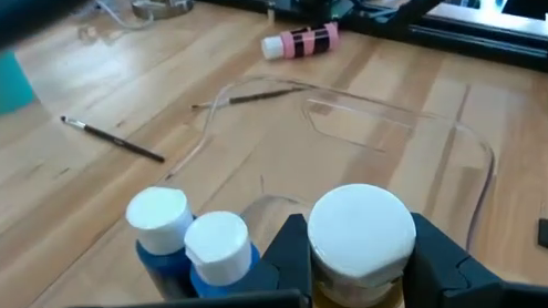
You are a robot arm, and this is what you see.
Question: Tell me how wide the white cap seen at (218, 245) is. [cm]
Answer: Approximately 2.7 centimetres.

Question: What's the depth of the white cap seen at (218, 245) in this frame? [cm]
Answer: The camera is 15.2 centimetres from the white cap seen at (218, 245).

